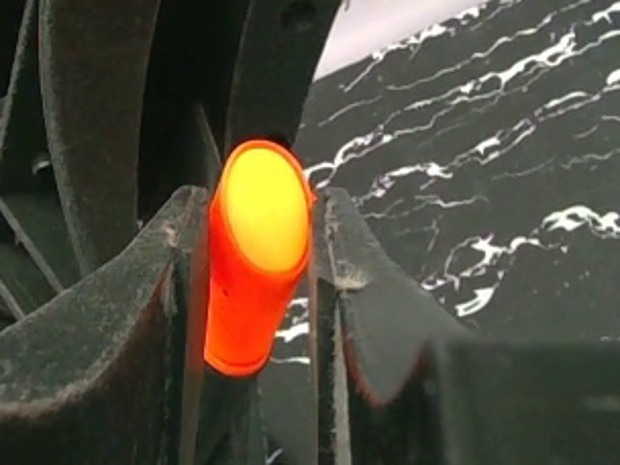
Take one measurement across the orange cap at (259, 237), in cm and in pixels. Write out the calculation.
Real size ≈ 4.3 cm
Opposite edges: (252, 375), (264, 140)
Size in pixels = √((264 - 252)² + (375 - 140)²) = 235 px
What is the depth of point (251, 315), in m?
0.144
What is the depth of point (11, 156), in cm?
19.9
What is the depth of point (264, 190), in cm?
14.3
